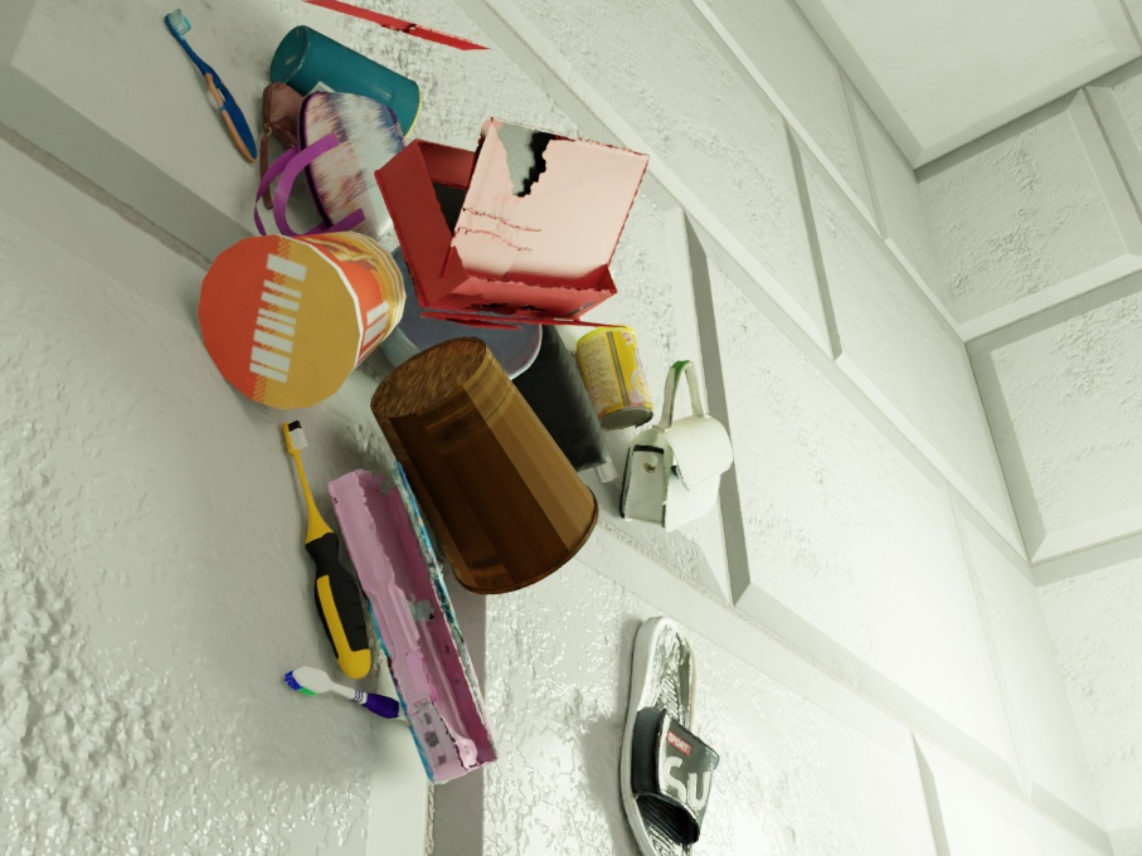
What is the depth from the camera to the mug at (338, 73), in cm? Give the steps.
Edge pixels: (276, 48), (419, 110)
True size across the view ≈ 14.0 cm
Size in the image = √((419 - 276)² + (110 - 48)²) = 156 px
Focal length ≈ 1160 px
Distance = focal length · true size / size in the image = 1160 · 14.0 / 156 = 104.1 cm
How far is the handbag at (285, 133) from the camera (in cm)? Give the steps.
Edge pixels: (271, 83), (263, 174)
True size across the view ≈ 7.7 cm
Size in the image = √((271 - 263)² + (174 - 83)²) = 91 px
Distance = focal length · true size / size in the image = 1160 · 7.7 / 91 = 98.2 cm
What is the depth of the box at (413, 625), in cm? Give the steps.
Edge pixels: (360, 470), (466, 773)
True size across the view ≈ 23.5 cm
Size in the image = √((466 - 360)² + (773 - 470)²) = 321 px
Distance = focal length · true size / size in the image = 1160 · 23.5 / 321 = 84.9 cm
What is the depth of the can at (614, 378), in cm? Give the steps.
Edge pixels: (600, 326), (626, 429)
True size across the view ≈ 11.5 cm
Size in the image = √((626 - 600)² + (429 - 326)²) = 106 px
Distance = focal length · true size / size in the image = 1160 · 11.5 / 106 = 125.8 cm
